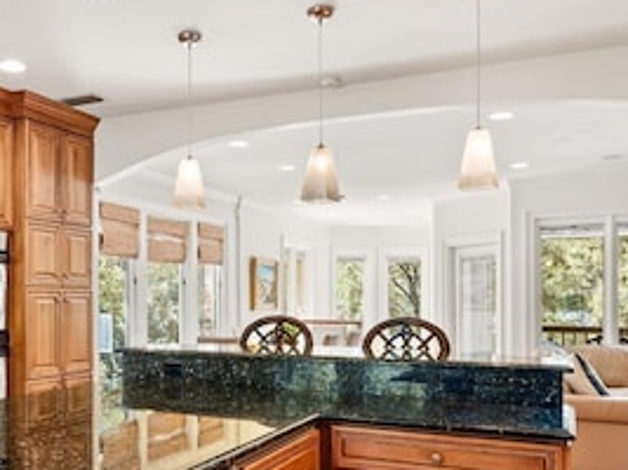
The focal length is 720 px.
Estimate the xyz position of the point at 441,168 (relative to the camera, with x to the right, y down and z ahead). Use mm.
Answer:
(1146, -596, 7367)

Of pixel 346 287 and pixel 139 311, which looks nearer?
pixel 139 311

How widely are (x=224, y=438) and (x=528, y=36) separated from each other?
282cm

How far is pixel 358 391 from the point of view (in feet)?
10.3

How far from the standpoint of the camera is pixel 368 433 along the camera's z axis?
256cm

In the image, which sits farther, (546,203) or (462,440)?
(546,203)

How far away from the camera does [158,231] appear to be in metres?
7.11

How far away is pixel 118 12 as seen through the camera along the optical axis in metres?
3.41

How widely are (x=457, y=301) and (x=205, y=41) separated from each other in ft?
21.5

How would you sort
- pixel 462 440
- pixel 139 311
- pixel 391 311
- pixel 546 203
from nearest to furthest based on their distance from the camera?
1. pixel 462 440
2. pixel 139 311
3. pixel 546 203
4. pixel 391 311

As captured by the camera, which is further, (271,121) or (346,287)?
(346,287)

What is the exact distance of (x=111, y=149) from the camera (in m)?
5.08

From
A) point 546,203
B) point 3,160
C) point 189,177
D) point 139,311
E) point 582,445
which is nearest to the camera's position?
point 189,177

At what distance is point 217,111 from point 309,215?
593 centimetres

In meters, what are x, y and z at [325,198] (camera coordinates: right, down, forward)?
(0.04, -0.16, 3.55)

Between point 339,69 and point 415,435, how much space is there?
2429 millimetres

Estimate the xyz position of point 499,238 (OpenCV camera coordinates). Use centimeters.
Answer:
(209, 9, 903)

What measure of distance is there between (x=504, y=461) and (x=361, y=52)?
2.40 meters

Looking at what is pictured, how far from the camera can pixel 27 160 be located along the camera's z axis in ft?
14.5

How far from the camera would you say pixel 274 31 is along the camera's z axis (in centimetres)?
373

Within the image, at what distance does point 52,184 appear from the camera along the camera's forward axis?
15.3ft

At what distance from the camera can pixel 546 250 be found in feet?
28.2

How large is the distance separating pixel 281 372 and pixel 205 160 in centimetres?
375
